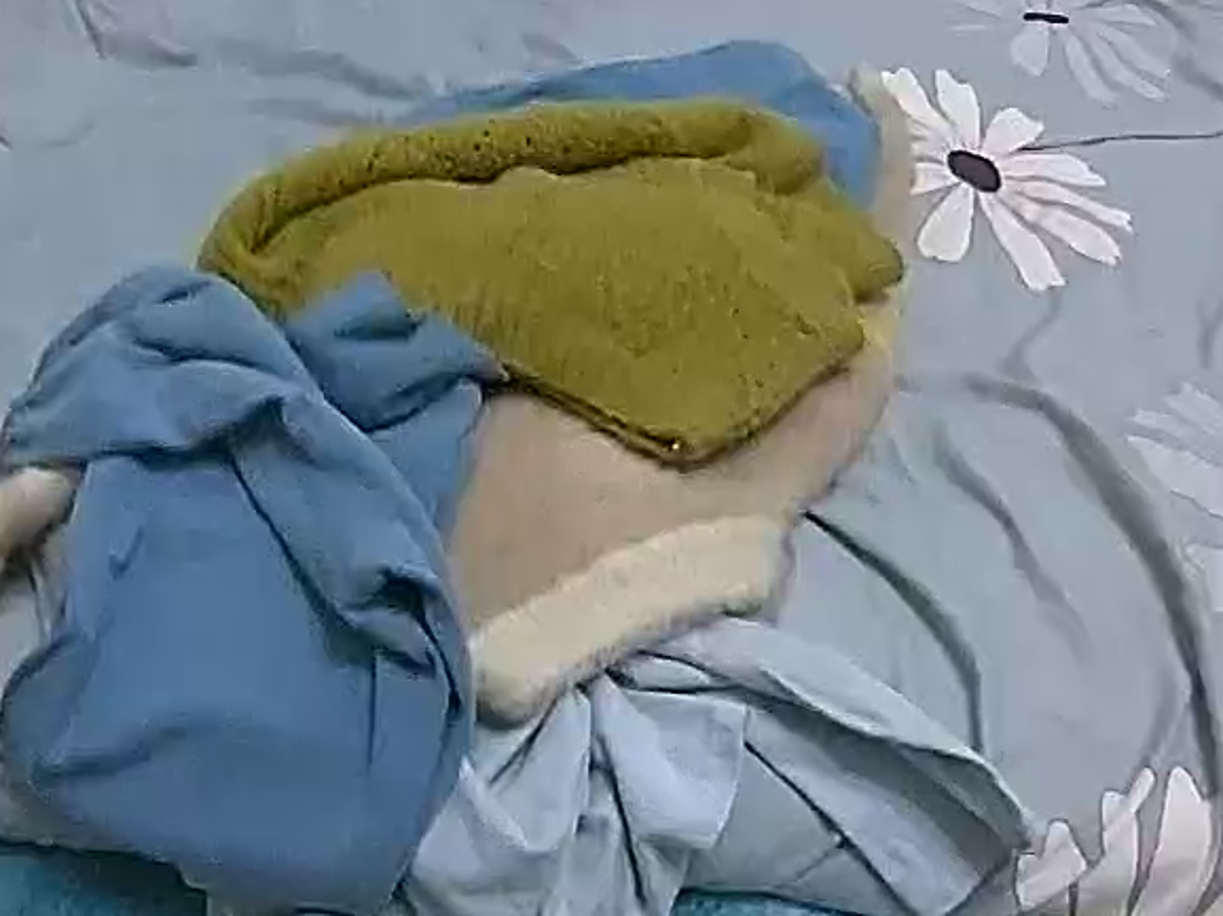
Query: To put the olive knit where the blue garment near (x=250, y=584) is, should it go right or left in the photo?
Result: Left
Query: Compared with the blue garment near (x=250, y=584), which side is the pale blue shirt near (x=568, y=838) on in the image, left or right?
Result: Right
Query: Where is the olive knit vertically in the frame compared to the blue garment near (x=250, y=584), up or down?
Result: Up
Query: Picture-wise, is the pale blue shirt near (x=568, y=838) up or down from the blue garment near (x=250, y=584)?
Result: Down
